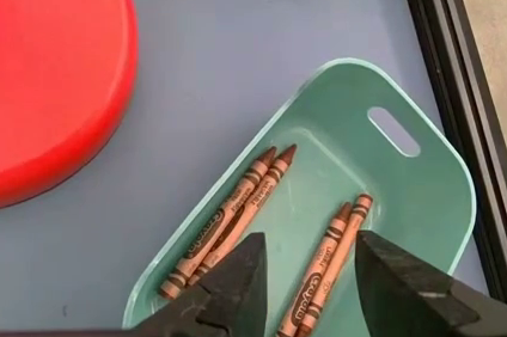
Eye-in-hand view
L/R of the teal tray at (434, 196) w.r.t. gripper = right
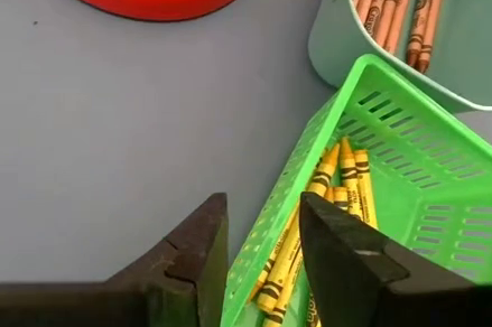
L/R of the green basket at (457, 192) w.r.t. gripper = right
